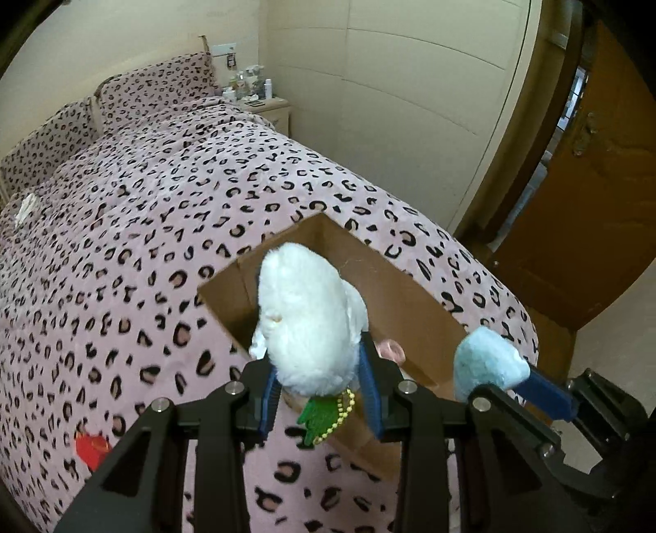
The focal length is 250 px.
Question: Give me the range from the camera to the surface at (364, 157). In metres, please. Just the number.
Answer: 1.209

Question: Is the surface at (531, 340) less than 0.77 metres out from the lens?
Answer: yes

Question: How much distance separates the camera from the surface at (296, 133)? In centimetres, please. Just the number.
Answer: 152.3

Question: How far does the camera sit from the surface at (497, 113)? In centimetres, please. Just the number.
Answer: 57.1

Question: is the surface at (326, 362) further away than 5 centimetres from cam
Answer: yes

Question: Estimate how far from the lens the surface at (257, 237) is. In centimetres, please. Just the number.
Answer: 44.5

